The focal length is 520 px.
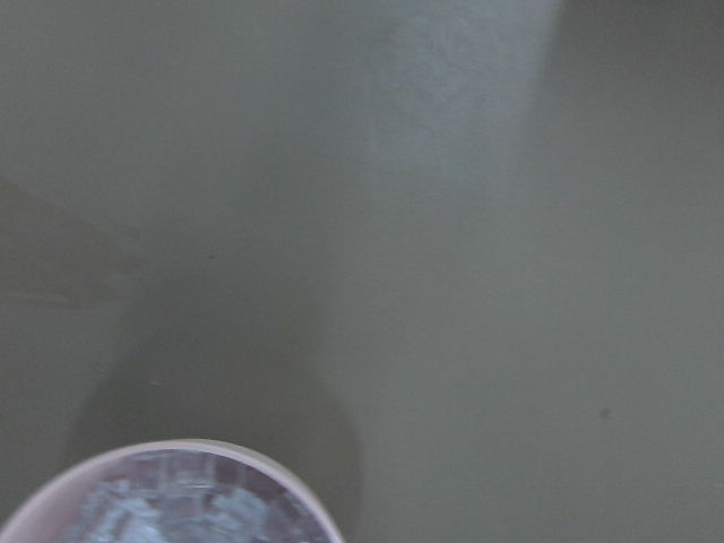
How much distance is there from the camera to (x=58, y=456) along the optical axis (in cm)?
35.8

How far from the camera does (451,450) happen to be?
0.369 m

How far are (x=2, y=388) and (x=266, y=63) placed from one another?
294 millimetres

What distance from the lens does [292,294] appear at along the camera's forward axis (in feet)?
1.219

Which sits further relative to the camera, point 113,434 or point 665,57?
point 665,57

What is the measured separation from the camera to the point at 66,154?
372 millimetres

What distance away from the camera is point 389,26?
0.387 m

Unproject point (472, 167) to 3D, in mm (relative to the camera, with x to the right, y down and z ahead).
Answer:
(79, -74, 382)

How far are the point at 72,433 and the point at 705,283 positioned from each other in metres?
0.463

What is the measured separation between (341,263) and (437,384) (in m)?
0.110

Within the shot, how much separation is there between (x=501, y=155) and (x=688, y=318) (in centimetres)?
18.0

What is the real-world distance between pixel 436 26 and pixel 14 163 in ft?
1.052

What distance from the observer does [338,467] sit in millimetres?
365

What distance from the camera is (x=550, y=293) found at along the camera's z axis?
1.240ft

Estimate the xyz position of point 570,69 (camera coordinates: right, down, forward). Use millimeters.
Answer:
(154, -149, 389)

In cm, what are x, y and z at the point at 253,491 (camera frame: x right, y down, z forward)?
(-6.5, 13.1, 30.9)

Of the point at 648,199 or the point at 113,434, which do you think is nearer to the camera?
the point at 113,434

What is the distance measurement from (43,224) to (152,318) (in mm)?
102

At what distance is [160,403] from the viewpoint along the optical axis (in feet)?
1.192

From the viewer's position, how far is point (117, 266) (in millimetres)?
369

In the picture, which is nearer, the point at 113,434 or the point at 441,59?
the point at 113,434
